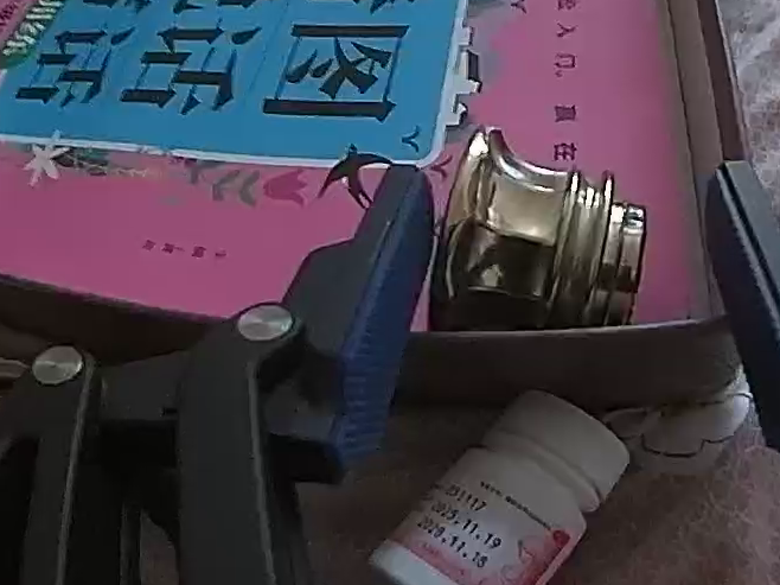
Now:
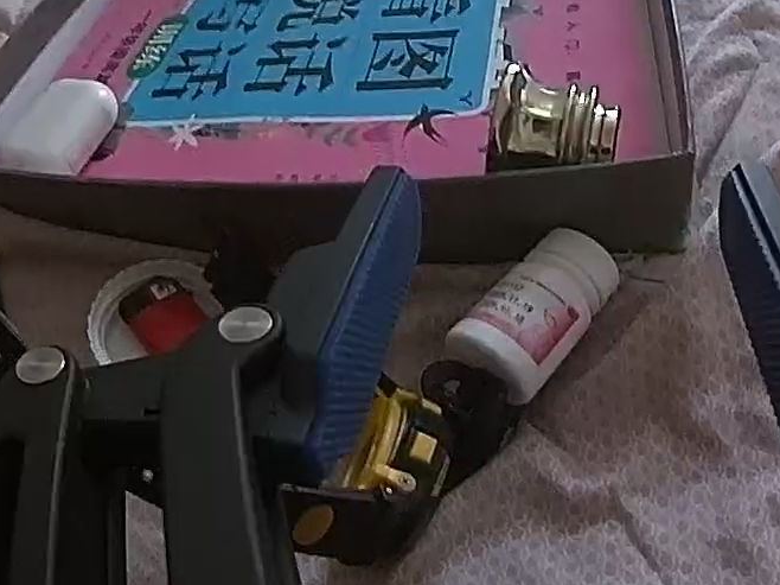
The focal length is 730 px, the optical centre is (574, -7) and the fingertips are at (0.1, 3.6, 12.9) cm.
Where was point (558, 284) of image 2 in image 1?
[536, 493]
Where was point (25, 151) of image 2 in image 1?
out of view
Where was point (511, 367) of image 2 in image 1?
out of view
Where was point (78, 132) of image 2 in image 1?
out of view
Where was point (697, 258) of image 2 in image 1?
[751, 450]
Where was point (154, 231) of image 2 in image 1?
[2, 309]
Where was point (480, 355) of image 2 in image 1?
out of view
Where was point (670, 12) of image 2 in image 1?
[713, 23]
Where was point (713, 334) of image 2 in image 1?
[762, 550]
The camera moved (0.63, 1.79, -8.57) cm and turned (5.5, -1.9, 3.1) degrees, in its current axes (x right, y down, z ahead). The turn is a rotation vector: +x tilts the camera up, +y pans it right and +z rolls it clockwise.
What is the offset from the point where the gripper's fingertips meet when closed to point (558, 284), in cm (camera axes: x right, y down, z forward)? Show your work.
In image 1: (536, 493)
Lens distortion: too large to triangulate
Estimated depth ≈ 17.7 cm
Right of the camera ≈ -0.4 cm
Down from the camera ≈ 7.4 cm
From the fingertips = (right, down, depth) − fingertips = (-0.4, 7.4, 17.7) − (0.1, 3.6, 12.9) = (-0.5, 3.8, 4.8) cm
Between the fingers? no
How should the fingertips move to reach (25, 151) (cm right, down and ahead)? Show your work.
In image 1: out of view, so can't triangulate
Estimated depth ≈ 21.9 cm
Right of the camera ≈ -21.3 cm
Down from the camera ≈ 6.1 cm
From the fingertips = (right, down, depth) − fingertips = (-21.3, 6.1, 21.9) − (0.1, 3.6, 12.9) = (-21.4, 2.5, 9.0) cm
Between the fingers? no
